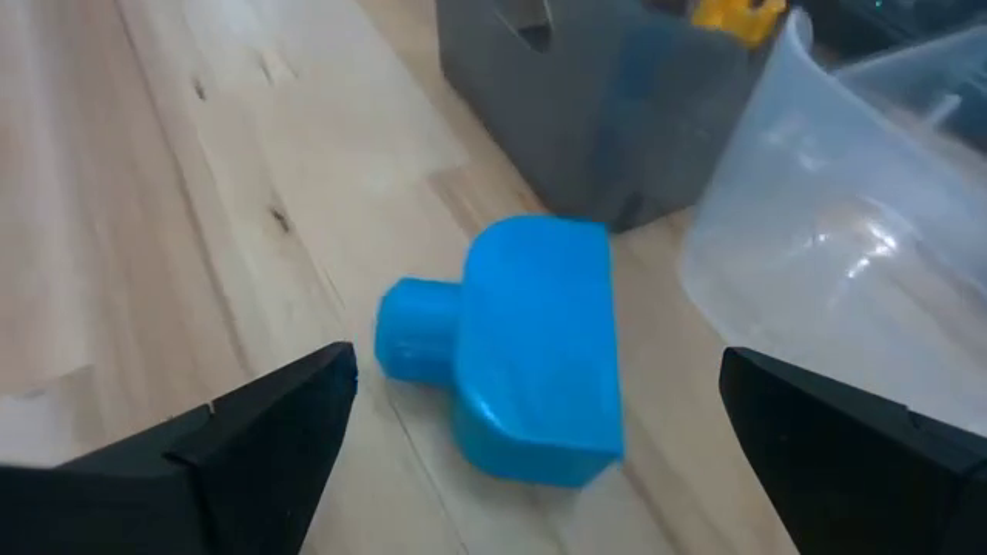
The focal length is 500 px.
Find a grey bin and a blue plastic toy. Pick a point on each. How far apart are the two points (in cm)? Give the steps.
Grey bin: at (605, 90), depth ~ 12.9 cm
Blue plastic toy: at (501, 336), depth ~ 11.6 cm
Gap in the image plane ~ 6.8 cm
Depth gap = 12.9 - 11.6 = 1.3 cm
Straight-line distance = sqrt(gap in the image plane**2 + depth gap**2) = sqrt(6.8**2 + 1.3**2) = 6.9 cm
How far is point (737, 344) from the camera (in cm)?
16.1
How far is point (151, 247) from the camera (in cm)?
15.4
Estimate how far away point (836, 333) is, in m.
0.168
